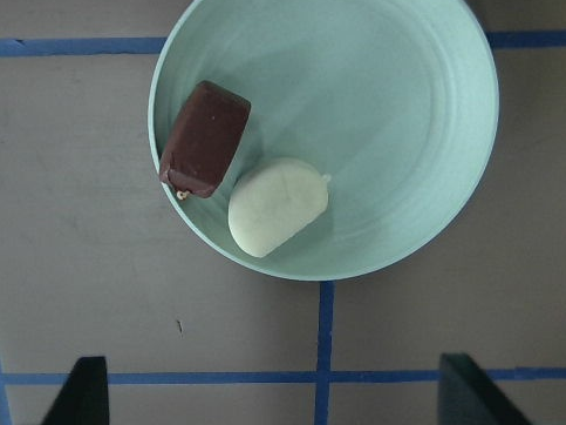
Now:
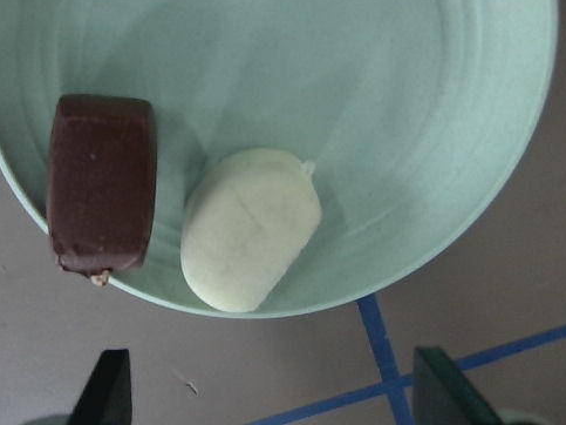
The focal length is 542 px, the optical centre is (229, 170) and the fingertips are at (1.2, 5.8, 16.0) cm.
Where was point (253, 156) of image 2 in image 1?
[295, 161]
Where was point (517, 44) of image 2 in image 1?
[469, 148]
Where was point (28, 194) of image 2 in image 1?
[154, 132]
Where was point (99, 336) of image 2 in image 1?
[134, 259]
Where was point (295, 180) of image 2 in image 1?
[319, 179]
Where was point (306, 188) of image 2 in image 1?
[323, 186]
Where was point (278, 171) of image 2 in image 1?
[310, 171]
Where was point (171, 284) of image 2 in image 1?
[209, 228]
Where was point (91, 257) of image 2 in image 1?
[187, 177]
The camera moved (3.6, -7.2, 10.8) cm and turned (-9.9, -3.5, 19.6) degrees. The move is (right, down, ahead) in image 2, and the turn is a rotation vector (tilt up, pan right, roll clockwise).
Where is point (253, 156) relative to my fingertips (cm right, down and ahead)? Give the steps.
Same point in image 1: (295, 161)
Lens distortion: small
With the camera's turn undone = (295, 161) rotated by (9.9, 3.5, -19.6) degrees = (307, 39)
Shift in y = 39 - 156 = -117 px
Pixels from centre = 39 - 170 = -131 px
Depth = (focal length * move down - pixels from centre * move ahead) / shift = (542 * (-7.2) - (-131) * 10.8) / (-117) = (-3902.4 - (-1414.8)) / (-117) = -2487.6 / (-117) = 21.3 cm
Right of the camera = (x - centre x) * depth / focal length = (253 - 229) * 21.3 / 542 = 0.9 cm
Down from the camera = (y - centre y) * depth / focal length = (156 - 170) * 21.3 / 542 = -0.6 cm
Offset = (right, down, depth) - fingertips = (0.9, -0.6, 21.3) - (1.2, 5.8, 16.0) = (-0.3, -6.4, 5.3) cm
Between the fingers? no
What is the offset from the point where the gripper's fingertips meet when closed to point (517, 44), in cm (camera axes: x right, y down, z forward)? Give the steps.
Same point in image 1: (469, 148)
Lens distortion: small
With the camera's turn undone = (469, 148) rotated by (9.9, 3.5, -19.6) degrees = (479, -39)
Shift in y = -39 - 44 = -83 px
Pixels from centre = -39 - 170 = -209 px
Depth = (focal length * move down - pixels from centre * move ahead) / shift = (542 * (-7.2) - (-209) * 10.8) / (-83) = (-3902.4 - (-2257.2)) / (-83) = -1645.2 / (-83) = 19.8 cm
Right of the camera = (x - centre x) * depth / focal length = (517 - 229) * 19.8 / 542 = 10.5 cm
Down from the camera = (y - centre y) * depth / focal length = (44 - 170) * 19.8 / 542 = -4.6 cm
Offset = (right, down, depth) - fingertips = (10.5, -4.6, 19.8) - (1.2, 5.8, 16.0) = (9.3, -10.4, 3.8) cm
Between the fingers? no
